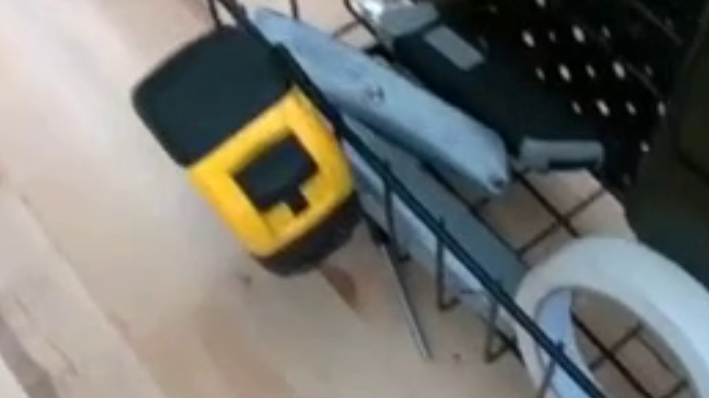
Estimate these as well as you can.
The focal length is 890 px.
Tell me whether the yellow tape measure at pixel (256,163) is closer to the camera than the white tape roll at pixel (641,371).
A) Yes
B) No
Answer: A) Yes
